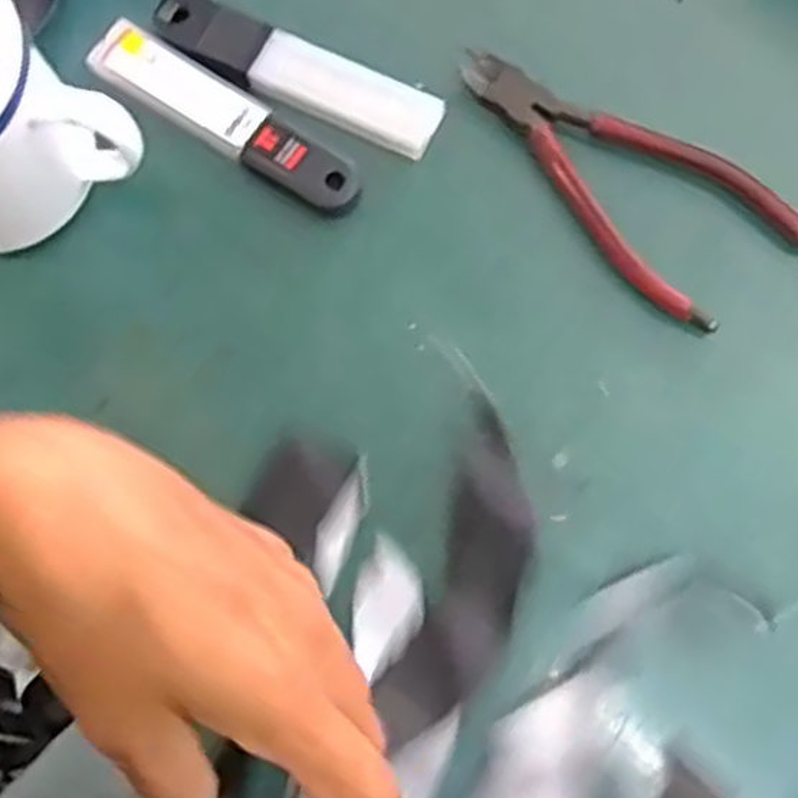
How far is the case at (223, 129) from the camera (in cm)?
39.5
